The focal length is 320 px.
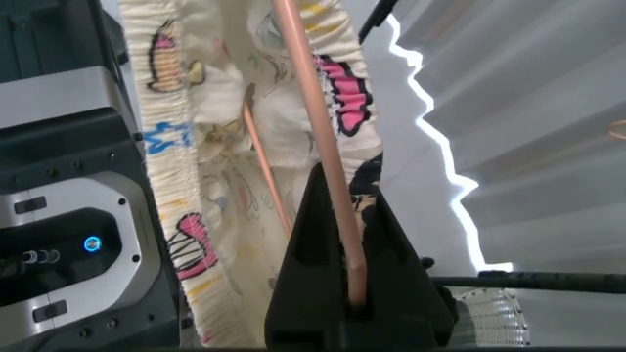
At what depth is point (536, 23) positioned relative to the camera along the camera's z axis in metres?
0.917

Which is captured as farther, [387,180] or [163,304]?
[387,180]

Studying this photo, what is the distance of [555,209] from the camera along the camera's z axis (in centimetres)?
94.2

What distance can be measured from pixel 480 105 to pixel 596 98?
0.378 metres

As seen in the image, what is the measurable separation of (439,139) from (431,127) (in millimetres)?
58

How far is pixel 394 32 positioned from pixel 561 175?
866 mm

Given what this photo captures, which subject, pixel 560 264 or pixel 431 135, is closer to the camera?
pixel 560 264

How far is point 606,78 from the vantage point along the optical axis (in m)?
0.778

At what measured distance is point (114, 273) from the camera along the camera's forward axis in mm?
314

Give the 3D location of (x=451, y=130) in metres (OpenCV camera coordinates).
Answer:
(0.581, -0.179, 1.304)

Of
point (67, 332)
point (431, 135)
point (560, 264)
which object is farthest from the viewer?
point (431, 135)

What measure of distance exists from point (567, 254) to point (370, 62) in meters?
0.967

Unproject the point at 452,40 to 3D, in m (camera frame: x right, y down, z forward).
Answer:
(0.551, -0.518, 1.223)

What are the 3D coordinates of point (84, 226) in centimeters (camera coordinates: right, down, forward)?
(-24.1, 5.6, 33.3)

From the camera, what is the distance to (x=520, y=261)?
1.070 m

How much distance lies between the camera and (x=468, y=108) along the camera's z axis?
122.3 cm

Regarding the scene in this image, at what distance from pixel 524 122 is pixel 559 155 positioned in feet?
0.502

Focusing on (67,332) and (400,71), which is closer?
(67,332)

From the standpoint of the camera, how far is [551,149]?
3.111 ft

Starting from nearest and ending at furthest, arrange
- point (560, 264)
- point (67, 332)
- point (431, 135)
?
point (67, 332) < point (560, 264) < point (431, 135)

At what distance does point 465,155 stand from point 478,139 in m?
0.095

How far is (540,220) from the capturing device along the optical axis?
991 millimetres

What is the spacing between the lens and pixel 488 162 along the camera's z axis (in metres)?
1.185
